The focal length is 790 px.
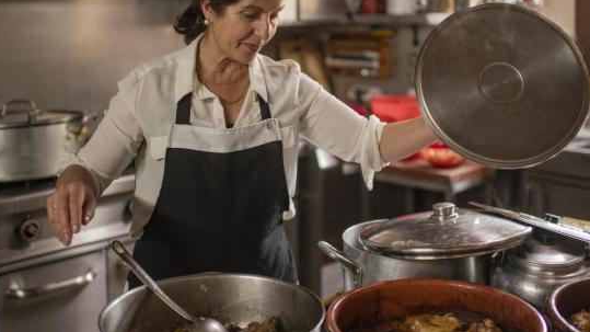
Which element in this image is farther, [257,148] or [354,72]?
[354,72]

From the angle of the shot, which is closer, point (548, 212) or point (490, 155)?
point (490, 155)

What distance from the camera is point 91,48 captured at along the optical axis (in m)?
3.59

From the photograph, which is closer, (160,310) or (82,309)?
(160,310)

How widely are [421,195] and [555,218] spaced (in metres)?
2.30

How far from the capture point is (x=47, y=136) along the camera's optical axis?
285 centimetres

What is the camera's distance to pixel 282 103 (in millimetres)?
2010

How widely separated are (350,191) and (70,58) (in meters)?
1.50

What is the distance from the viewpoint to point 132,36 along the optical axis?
147 inches

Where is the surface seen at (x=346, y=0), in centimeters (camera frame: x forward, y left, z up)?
(443, -29, 93)

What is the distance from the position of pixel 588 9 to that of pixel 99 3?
93.6 inches

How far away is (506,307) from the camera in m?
1.33

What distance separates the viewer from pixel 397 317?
141 cm

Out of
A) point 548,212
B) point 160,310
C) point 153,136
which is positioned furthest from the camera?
point 548,212

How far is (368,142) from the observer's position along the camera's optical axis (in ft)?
6.51

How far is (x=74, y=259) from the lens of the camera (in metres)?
2.94

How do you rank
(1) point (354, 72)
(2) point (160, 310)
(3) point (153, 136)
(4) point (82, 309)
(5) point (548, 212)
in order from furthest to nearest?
(1) point (354, 72), (5) point (548, 212), (4) point (82, 309), (3) point (153, 136), (2) point (160, 310)

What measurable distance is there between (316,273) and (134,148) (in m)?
2.05

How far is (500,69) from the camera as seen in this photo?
4.97 feet

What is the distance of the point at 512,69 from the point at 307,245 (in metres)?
2.50

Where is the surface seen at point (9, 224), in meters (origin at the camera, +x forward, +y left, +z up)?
(2.78, 1.01, -0.20)

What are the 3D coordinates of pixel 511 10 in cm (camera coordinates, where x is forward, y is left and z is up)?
(146, -40, 29)

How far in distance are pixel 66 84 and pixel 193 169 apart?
1.77 meters
